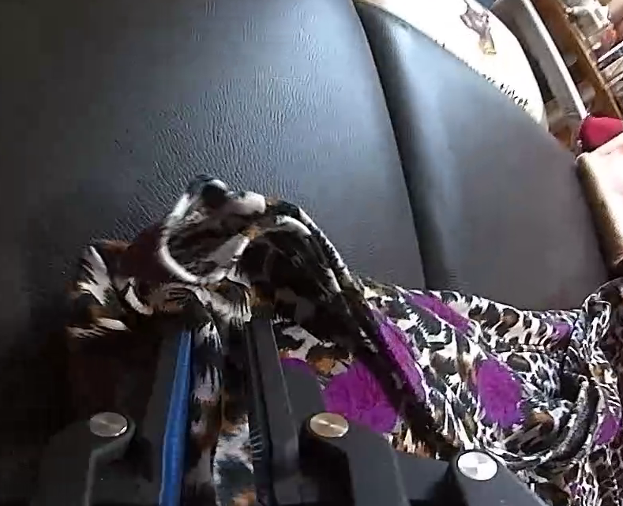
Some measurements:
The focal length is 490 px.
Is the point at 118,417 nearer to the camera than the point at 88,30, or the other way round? The closer one is the point at 118,417.
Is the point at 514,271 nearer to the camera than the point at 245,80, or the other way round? The closer one is the point at 245,80.
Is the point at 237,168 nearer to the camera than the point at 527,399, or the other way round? The closer one is the point at 237,168.
